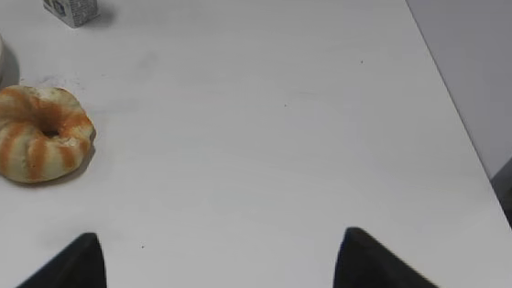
lateral move to align with the orange-striped pumpkin-like fruit located at (28, 133)	left 167 mm
